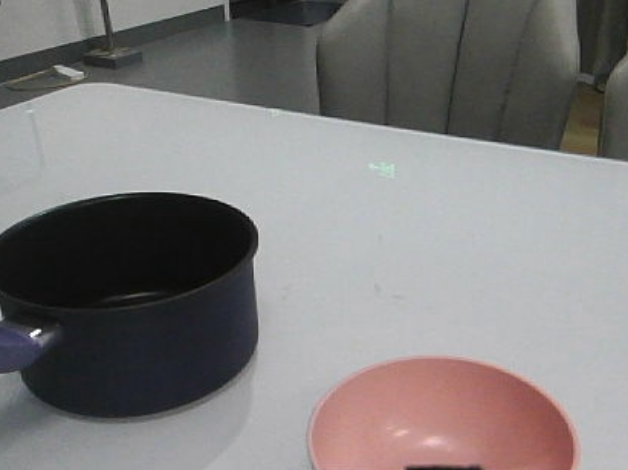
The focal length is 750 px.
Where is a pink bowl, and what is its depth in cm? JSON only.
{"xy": [420, 411], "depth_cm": 43.8}
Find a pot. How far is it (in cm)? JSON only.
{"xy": [124, 292], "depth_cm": 58.1}
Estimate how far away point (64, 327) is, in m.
0.42
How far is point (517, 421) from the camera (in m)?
0.41
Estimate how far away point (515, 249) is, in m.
0.68
